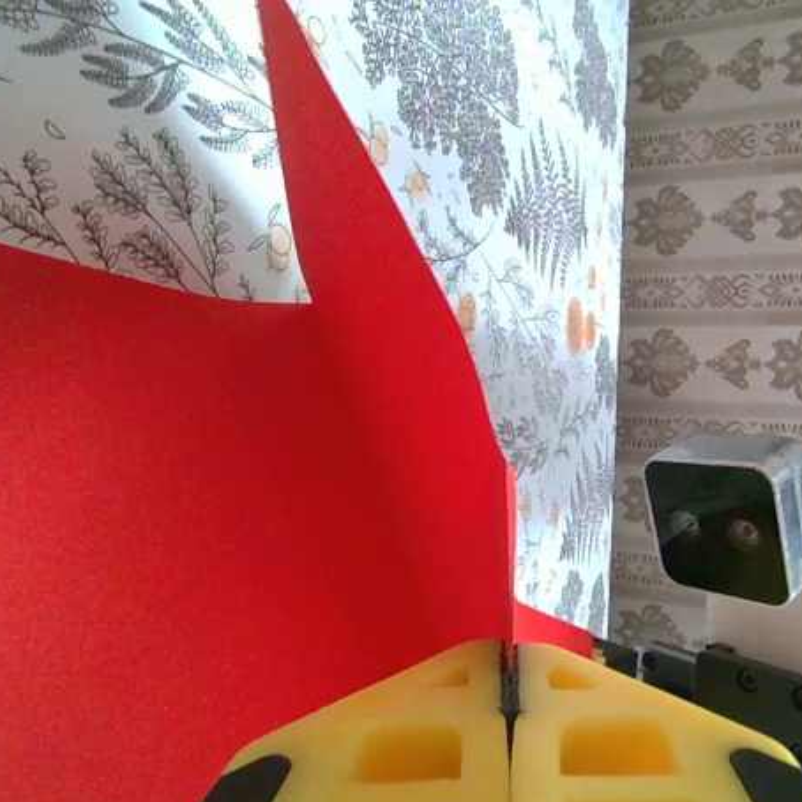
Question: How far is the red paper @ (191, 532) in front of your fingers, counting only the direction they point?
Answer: 2.6 in

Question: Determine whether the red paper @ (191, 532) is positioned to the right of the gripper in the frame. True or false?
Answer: false

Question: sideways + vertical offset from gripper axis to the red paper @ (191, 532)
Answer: left by 3.0 in; down by 0.9 in

